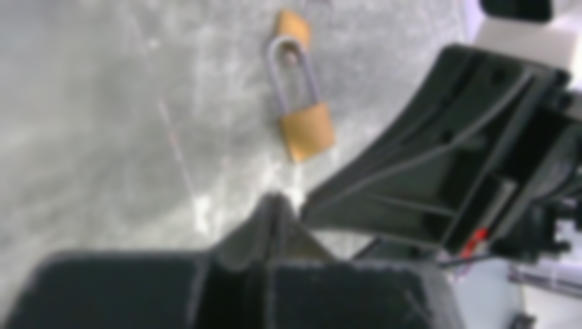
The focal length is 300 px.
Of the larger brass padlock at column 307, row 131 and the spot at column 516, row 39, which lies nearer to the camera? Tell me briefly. It's the spot at column 516, row 39.
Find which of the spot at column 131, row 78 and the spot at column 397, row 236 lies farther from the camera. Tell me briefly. The farther one is the spot at column 131, row 78.
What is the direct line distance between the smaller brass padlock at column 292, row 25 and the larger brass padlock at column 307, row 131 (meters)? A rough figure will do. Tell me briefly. roughly 0.10 m
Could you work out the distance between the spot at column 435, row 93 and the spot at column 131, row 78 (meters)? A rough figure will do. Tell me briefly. approx 0.20 m
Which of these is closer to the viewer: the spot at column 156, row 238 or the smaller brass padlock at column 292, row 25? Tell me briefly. The spot at column 156, row 238 is in front.
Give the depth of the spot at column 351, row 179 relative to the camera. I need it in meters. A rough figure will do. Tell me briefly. Around 0.15 m.
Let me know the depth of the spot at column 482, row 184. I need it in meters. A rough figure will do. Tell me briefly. Approximately 0.15 m.
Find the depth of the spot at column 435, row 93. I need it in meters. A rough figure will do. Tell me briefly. The camera is 0.15 m from the spot at column 435, row 93.
